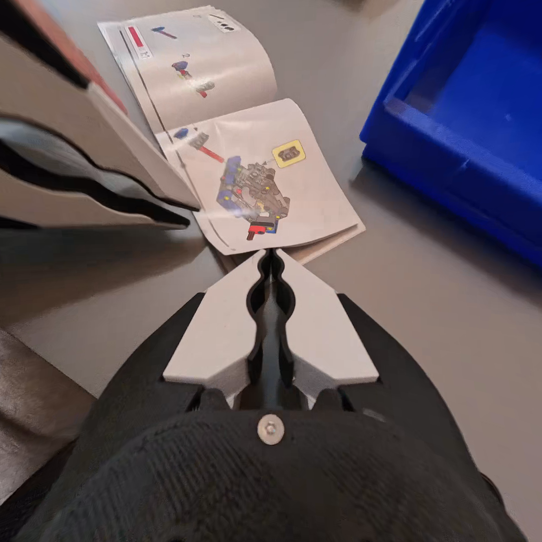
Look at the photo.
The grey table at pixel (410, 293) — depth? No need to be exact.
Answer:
About 159 mm
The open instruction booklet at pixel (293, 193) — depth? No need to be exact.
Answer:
About 168 mm
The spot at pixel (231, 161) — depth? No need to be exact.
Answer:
About 168 mm
